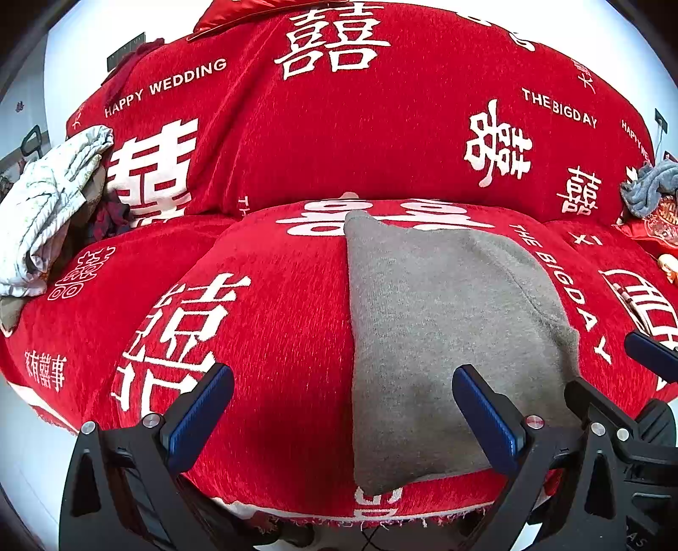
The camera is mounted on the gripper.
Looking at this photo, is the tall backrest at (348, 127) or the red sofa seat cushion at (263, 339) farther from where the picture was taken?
The tall backrest.
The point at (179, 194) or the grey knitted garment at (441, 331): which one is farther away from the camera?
The point at (179, 194).
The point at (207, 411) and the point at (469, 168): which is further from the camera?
The point at (469, 168).
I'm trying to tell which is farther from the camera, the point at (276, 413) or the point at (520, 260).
The point at (520, 260).
